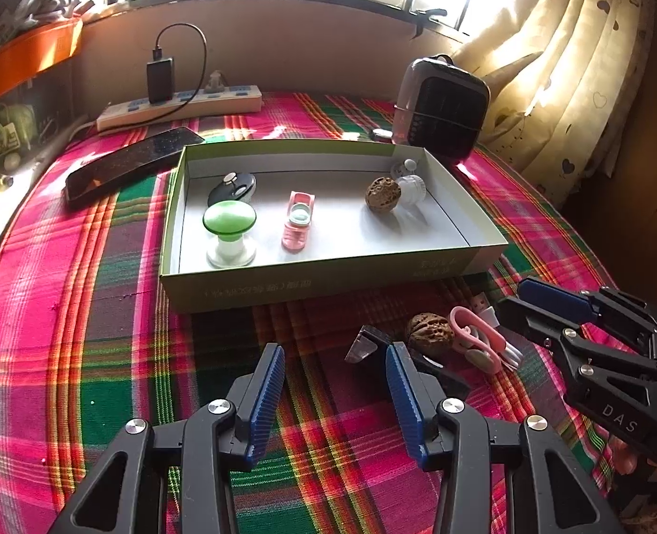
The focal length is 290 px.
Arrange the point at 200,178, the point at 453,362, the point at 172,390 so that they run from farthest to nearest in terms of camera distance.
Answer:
1. the point at 200,178
2. the point at 453,362
3. the point at 172,390

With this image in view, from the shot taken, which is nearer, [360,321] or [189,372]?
[189,372]

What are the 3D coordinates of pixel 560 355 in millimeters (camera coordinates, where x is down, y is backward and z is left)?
(42, -103, -112)

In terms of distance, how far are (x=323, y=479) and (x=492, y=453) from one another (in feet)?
0.276

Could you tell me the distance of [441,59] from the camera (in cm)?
30.0

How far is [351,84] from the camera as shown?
1.692ft

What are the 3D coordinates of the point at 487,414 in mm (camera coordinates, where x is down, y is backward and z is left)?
(89, -141, -96)

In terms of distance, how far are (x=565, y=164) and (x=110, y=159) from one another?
3.489 ft

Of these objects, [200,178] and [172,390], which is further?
[200,178]

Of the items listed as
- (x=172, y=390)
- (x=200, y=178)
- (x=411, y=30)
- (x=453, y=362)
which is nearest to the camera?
(x=172, y=390)

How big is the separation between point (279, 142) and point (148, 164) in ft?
0.439

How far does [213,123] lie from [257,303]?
0.963 feet

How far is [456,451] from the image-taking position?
56 millimetres

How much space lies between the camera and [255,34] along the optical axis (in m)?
0.396

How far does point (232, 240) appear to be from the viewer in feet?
0.561

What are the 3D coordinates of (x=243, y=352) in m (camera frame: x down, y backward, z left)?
(0.046, -0.147, 0.046)

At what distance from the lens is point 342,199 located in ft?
0.821

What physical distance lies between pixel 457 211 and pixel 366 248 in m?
0.107

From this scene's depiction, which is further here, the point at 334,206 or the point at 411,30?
the point at 411,30

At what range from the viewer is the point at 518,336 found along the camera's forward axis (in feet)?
0.608

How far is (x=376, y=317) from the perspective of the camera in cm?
17.6

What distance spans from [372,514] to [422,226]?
0.726 ft

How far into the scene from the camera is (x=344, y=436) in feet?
0.413
